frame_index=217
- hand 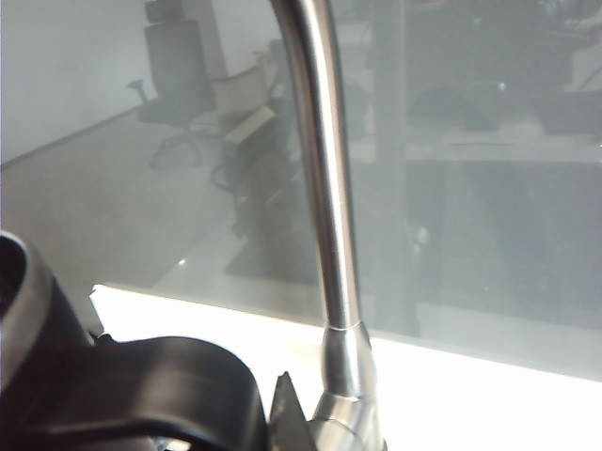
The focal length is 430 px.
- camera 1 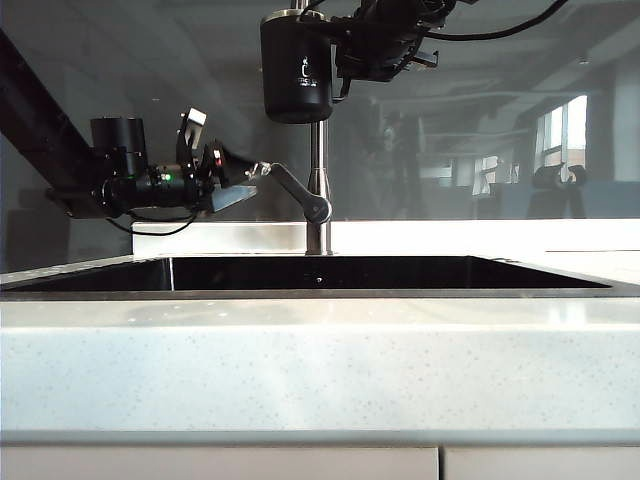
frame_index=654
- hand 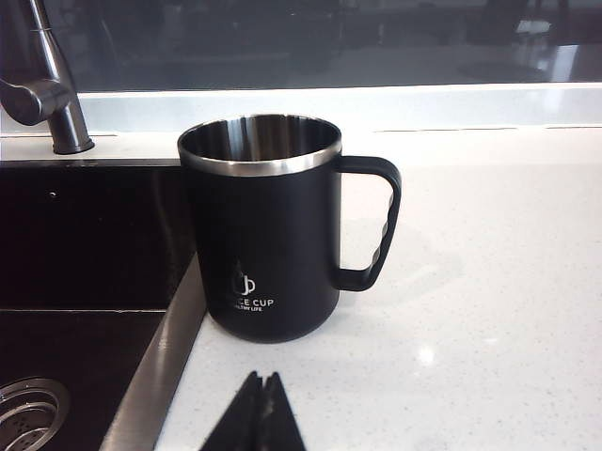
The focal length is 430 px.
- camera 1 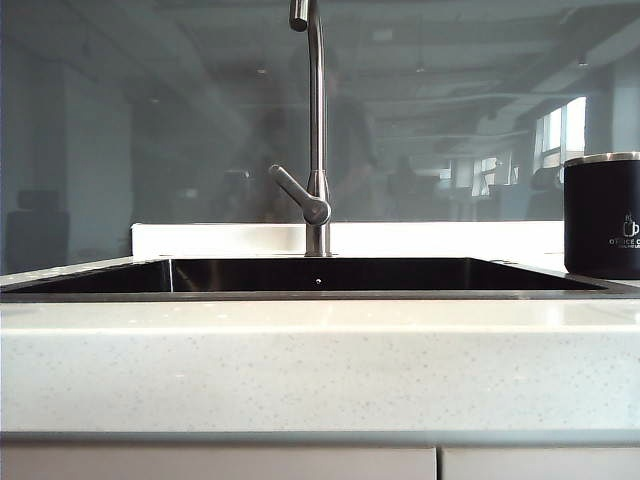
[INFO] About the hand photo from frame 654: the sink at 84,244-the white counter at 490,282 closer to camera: white counter
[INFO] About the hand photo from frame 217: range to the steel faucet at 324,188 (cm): 22.9
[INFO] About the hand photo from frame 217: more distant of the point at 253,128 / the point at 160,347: point at 253,128
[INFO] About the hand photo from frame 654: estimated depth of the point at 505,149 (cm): 51.3
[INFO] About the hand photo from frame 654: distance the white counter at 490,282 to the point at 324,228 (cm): 13.9
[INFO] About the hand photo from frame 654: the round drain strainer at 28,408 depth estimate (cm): 45.2
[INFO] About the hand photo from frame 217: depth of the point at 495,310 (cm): 31.6
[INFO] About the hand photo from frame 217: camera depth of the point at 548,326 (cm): 30.8
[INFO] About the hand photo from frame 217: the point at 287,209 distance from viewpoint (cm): 33.6
